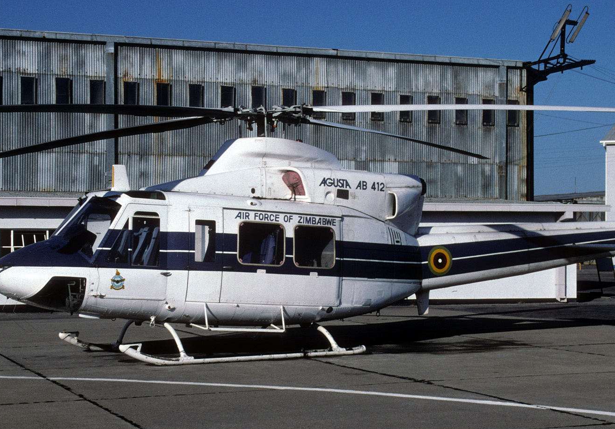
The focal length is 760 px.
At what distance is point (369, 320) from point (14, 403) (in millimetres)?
12579

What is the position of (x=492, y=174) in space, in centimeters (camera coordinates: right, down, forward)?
(785, -170, 3218)

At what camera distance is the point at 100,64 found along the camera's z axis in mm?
28778

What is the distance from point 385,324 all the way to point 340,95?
46.5ft

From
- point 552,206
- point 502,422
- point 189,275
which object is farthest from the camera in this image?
point 552,206

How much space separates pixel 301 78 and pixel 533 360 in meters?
20.3

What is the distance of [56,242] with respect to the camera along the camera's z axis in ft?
38.7

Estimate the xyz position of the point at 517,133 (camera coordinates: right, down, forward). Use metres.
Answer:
(9.04, -3.47, 32.63)

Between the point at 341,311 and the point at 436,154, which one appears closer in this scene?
the point at 341,311

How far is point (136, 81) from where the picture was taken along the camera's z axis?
29.0 metres

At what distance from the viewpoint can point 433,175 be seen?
31.5m

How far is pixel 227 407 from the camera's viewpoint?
859 centimetres

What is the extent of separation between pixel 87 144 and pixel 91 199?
1726cm

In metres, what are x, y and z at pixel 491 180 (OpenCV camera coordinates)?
(7.81, -1.46, 32.17)

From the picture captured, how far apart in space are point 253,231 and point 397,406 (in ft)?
16.1

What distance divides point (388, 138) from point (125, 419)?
2454 centimetres

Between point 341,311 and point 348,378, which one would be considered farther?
point 341,311

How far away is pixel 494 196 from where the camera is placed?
32.1 meters

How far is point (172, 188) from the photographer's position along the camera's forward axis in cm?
1291

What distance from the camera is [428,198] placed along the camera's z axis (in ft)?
97.3

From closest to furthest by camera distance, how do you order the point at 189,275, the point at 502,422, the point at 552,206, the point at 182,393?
the point at 502,422 → the point at 182,393 → the point at 189,275 → the point at 552,206

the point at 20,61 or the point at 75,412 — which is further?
the point at 20,61

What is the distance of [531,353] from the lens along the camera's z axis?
13137mm
